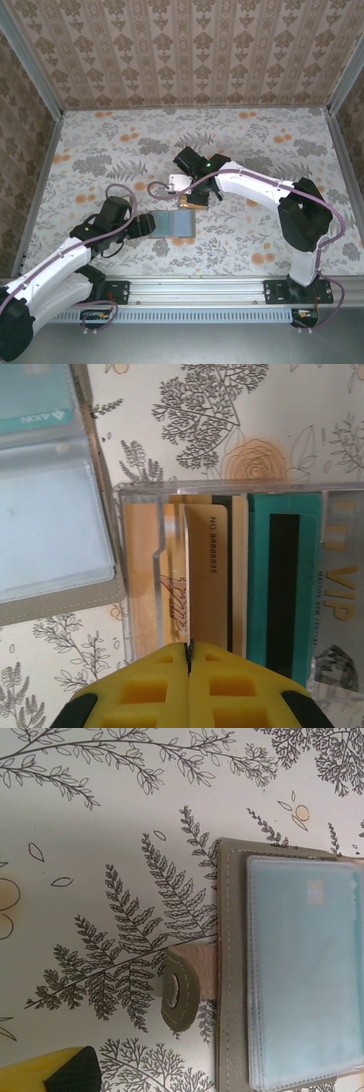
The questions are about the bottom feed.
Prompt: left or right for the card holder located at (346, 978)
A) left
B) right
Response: B

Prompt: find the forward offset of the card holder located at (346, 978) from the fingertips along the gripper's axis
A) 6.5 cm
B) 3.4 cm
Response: A

